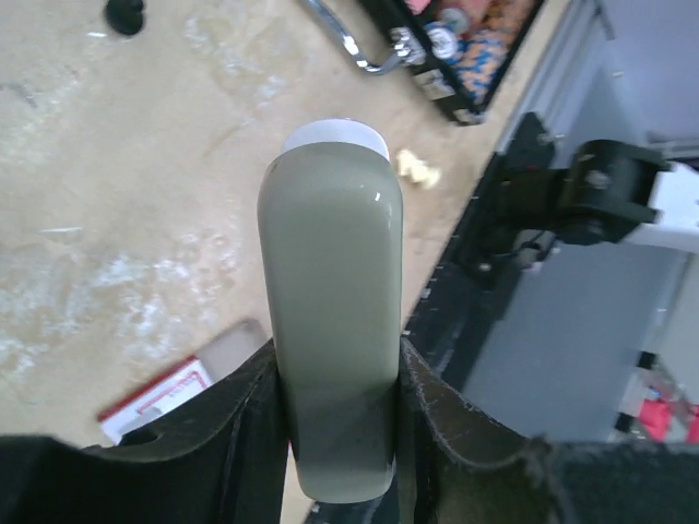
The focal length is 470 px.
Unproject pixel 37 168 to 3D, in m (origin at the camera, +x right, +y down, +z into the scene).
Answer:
(-0.173, -0.052, 0.265)

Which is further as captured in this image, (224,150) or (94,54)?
(224,150)

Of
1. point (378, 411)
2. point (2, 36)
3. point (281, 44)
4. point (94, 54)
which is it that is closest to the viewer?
point (378, 411)

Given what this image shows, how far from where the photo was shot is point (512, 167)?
1.635 ft

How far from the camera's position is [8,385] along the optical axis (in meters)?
0.27

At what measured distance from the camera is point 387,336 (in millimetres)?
100

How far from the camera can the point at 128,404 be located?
297mm

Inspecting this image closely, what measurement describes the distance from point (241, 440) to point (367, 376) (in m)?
0.03

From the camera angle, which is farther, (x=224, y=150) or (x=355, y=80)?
(x=355, y=80)

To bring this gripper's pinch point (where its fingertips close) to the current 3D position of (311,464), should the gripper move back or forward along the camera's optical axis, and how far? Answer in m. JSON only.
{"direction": "back", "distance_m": 0.029}

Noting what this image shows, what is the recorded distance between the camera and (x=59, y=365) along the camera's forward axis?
0.28 meters

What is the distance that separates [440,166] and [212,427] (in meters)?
0.41

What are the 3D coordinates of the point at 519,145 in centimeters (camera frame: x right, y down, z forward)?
(18.6, -12.7, 50.5)

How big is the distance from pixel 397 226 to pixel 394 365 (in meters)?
0.04

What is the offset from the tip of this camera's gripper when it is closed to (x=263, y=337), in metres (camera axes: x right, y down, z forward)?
(-0.063, 0.032, 0.208)

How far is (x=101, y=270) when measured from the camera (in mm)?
290

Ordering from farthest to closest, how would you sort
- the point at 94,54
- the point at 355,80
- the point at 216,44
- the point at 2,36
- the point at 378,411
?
the point at 355,80 → the point at 216,44 → the point at 94,54 → the point at 2,36 → the point at 378,411

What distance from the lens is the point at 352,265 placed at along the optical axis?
0.297 ft

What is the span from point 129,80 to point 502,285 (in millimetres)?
407

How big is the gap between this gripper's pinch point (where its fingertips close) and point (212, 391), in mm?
58

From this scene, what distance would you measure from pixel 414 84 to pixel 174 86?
0.694 ft

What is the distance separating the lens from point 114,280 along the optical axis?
0.29 metres

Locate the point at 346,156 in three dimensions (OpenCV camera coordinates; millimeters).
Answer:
(0, -20, 88)

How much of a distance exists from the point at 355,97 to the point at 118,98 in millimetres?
178

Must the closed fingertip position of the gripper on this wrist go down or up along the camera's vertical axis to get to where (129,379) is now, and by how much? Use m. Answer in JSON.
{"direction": "down", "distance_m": 0.050}

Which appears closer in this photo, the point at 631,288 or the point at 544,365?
the point at 544,365

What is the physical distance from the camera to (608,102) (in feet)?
2.04
